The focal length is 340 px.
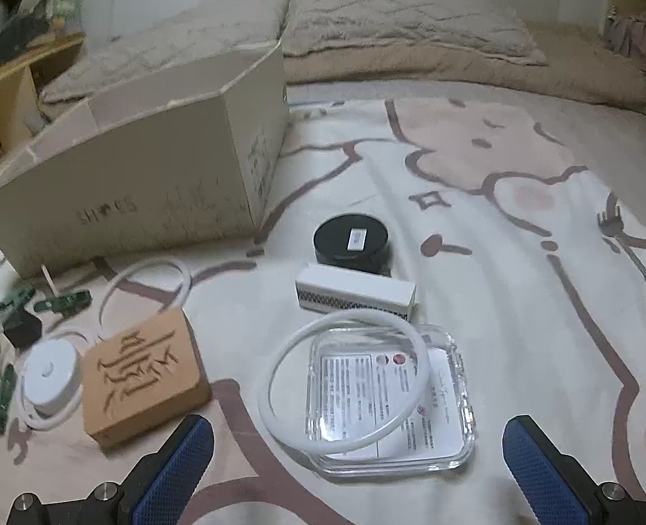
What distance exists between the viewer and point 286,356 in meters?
0.172

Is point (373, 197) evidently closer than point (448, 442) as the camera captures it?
No

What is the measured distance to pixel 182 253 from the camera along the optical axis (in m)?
0.250

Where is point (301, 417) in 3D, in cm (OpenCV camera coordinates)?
(-1.1, 7.0, 14.5)

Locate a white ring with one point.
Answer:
(346, 382)

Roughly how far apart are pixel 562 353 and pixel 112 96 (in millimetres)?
582

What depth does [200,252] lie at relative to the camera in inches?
9.76

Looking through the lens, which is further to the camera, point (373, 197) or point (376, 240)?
point (373, 197)

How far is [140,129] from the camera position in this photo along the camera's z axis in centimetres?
18.9

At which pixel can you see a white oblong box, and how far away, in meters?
(357,293), 0.178 meters

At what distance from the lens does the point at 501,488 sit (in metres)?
0.105

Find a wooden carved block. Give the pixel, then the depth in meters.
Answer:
[144, 377], 0.152 meters

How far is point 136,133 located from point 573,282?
12.04 inches

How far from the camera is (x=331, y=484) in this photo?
0.389 ft

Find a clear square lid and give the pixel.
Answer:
(390, 399)

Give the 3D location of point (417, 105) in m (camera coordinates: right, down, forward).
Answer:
(0.113, -0.206, 0.397)

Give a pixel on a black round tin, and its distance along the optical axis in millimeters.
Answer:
[352,243], 214 millimeters

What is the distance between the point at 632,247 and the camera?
207 mm

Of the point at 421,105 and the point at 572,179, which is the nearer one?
the point at 572,179

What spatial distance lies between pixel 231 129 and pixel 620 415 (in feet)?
0.911

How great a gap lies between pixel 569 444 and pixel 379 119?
1.272ft

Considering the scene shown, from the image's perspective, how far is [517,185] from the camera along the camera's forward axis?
0.926 feet
